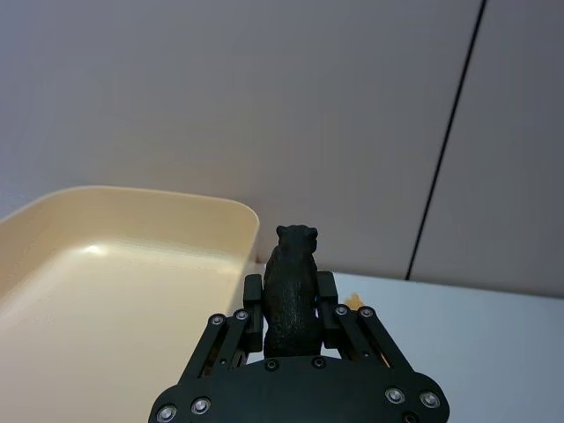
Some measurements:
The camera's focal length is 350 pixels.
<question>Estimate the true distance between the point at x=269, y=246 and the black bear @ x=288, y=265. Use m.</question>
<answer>Looks like 0.261m.</answer>
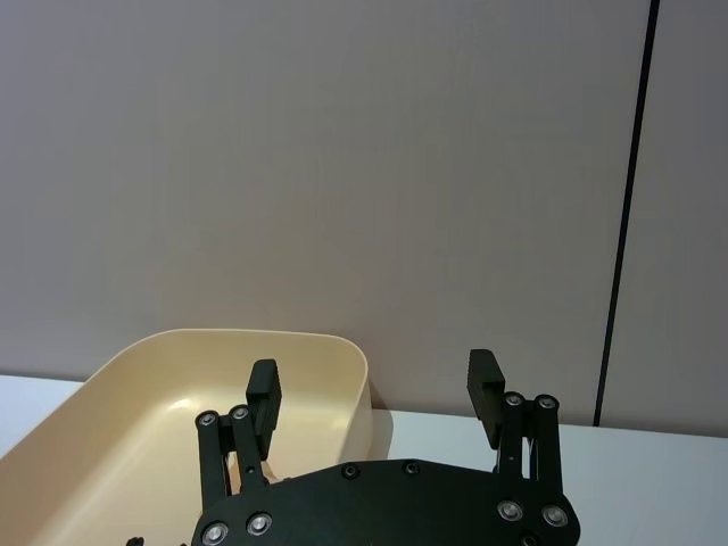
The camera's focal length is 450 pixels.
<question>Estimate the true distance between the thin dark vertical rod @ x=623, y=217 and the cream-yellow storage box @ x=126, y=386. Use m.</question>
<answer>Looks like 0.437m.</answer>
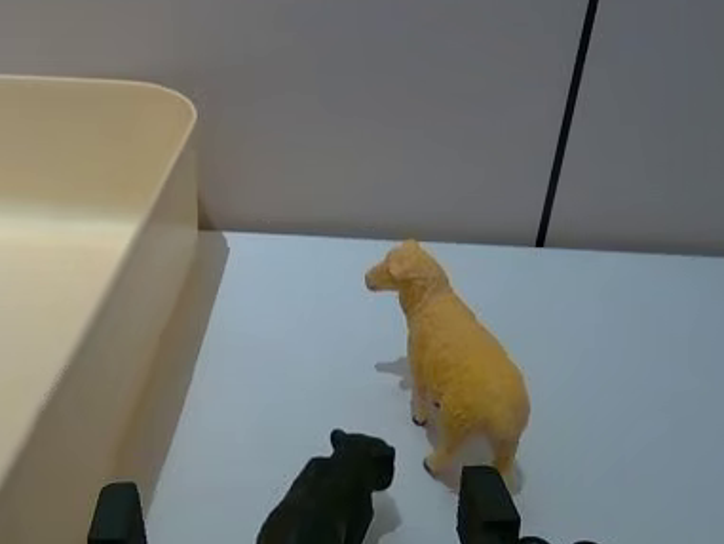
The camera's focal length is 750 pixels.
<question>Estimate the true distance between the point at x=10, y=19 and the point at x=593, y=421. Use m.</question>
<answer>Looks like 0.330m.</answer>
